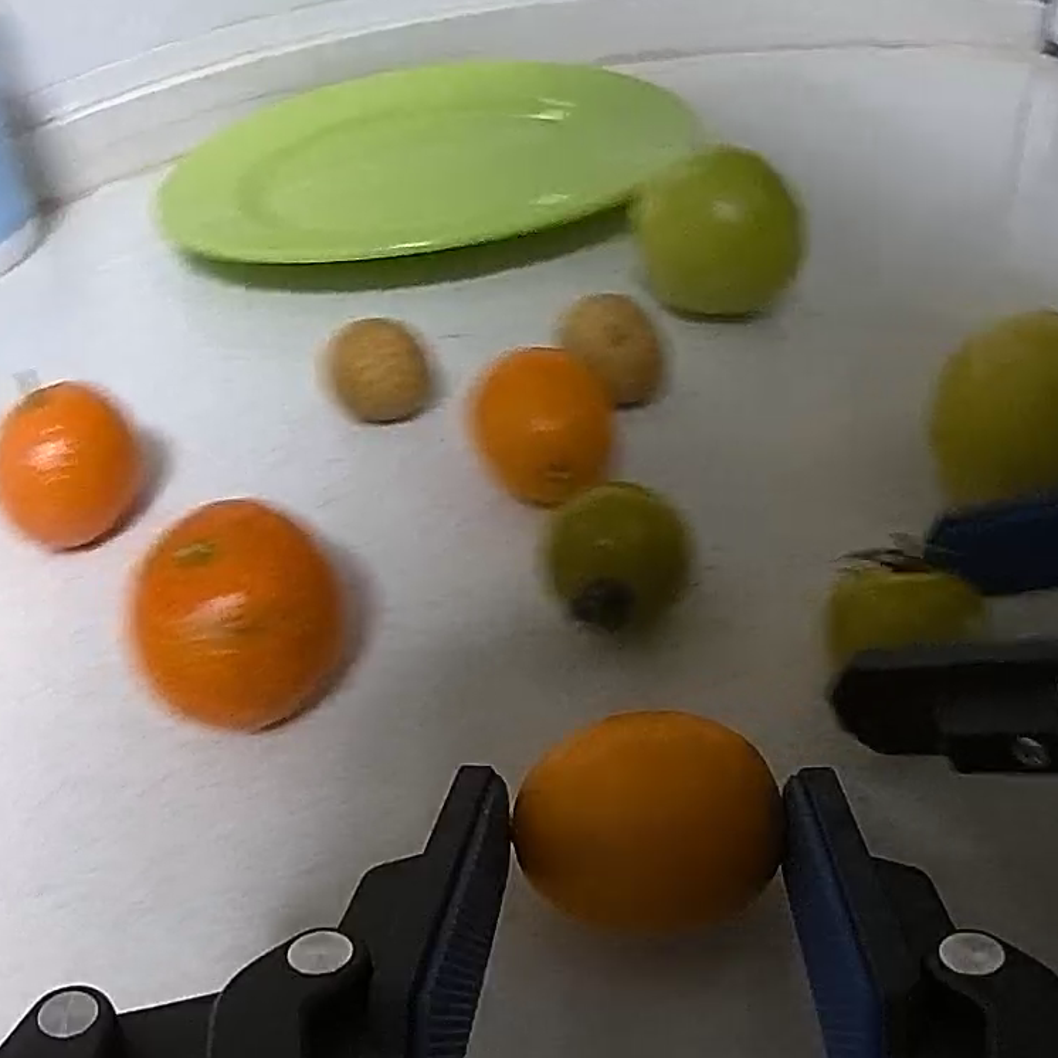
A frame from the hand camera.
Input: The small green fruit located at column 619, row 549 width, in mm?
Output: 27 mm
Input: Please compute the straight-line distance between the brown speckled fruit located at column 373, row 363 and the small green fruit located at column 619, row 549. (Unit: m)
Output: 0.088 m
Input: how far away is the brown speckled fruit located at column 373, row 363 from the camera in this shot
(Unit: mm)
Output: 198 mm
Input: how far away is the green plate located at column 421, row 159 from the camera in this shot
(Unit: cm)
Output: 32.8 cm
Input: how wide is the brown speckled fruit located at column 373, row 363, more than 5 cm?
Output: no
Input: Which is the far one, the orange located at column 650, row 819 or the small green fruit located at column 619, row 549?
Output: the small green fruit
